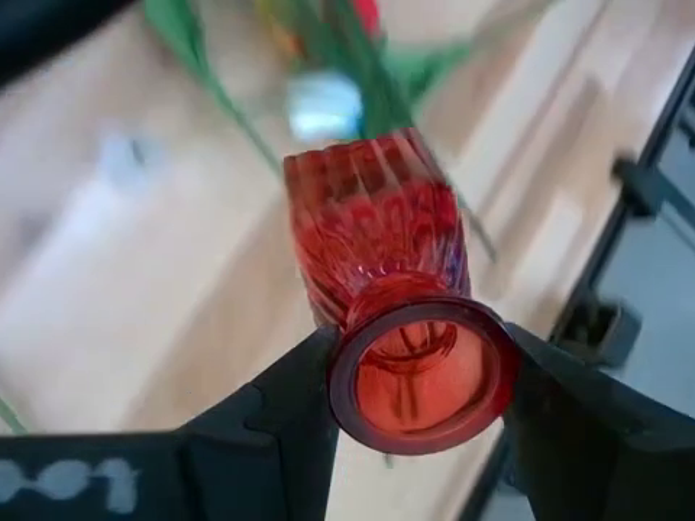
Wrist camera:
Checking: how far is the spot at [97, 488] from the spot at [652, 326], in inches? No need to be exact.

70 in

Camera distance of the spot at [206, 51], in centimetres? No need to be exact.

29 cm

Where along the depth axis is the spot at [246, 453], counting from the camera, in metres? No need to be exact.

0.05 m

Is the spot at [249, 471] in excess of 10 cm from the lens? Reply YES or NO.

NO

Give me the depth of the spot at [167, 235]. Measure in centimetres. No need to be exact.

28 cm

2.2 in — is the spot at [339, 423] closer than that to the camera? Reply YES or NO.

NO

